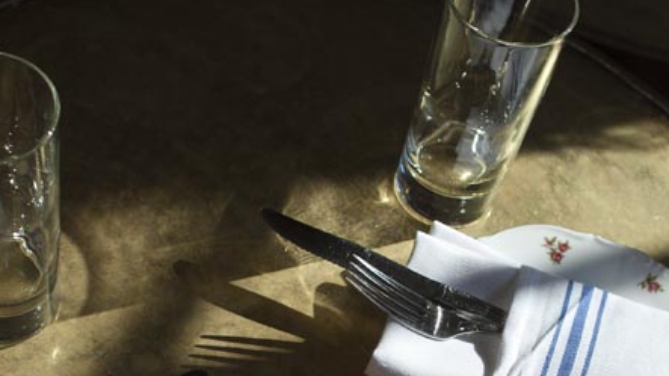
Query: Let me know the depth of the folded napkin near (558, 369). Reply in plain English.
Result: 0.805 metres or so.
Query: Give the depth of the silver fork near (414, 305) relative to the camera. Reply in plain English.
Result: The silver fork near (414, 305) sits about 0.825 metres away.
Query: Roughly how much farther back than the silver knife near (376, 260) is the surface at (319, 8)? Reply in plain English.
Result: It's 0.137 metres farther away.
Query: In this picture, how far from the camera is the surface at (233, 49)? Reply in plain English.
Result: About 0.953 metres from the camera.
Query: Estimate depth: the surface at (325, 166). Reply in plain English.
Result: 0.913 metres or so.
Query: depth from camera for the surface at (366, 274)
Reply in plain English.
Result: Its depth is about 0.838 metres.
